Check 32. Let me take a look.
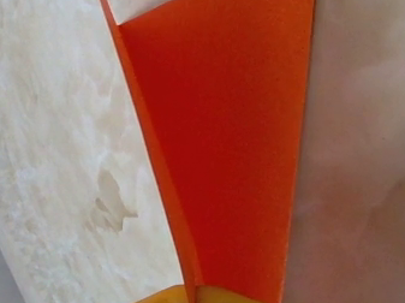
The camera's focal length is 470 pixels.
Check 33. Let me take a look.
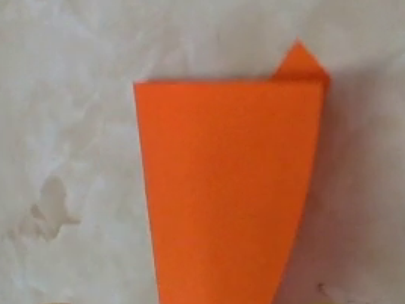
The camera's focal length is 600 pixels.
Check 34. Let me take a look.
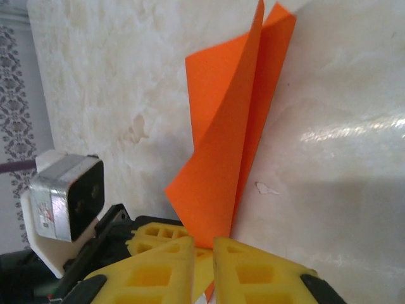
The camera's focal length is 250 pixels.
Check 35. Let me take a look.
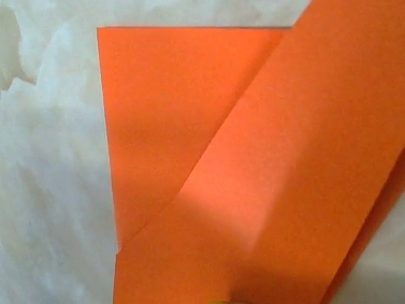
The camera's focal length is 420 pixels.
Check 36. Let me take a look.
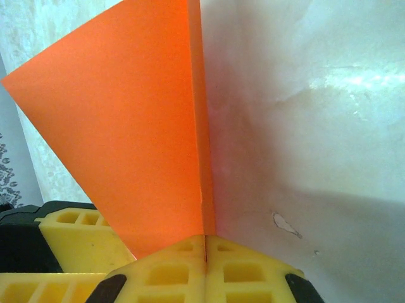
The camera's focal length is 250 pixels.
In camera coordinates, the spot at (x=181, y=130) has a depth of 0.099m.
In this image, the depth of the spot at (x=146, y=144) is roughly 0.104m.
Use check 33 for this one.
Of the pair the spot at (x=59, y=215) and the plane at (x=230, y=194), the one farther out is the spot at (x=59, y=215).
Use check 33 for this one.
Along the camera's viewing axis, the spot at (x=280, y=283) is 0.189m out.
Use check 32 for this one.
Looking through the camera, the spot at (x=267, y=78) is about 0.104m away.
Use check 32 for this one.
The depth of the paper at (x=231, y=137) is 0.117m.
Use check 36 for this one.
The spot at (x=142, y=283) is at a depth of 0.061m.
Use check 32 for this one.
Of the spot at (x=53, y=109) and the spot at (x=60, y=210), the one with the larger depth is the spot at (x=60, y=210).
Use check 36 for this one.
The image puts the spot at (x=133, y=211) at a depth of 0.115m.
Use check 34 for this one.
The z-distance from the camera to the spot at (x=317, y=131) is 0.116m.
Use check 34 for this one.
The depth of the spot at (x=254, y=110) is 0.136m.
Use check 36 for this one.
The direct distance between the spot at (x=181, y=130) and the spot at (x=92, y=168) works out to 0.046m.
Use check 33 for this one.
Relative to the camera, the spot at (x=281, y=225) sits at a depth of 0.182m.
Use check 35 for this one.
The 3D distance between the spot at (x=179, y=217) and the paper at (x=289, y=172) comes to 0.034m.
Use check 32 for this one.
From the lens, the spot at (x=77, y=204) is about 0.268m away.
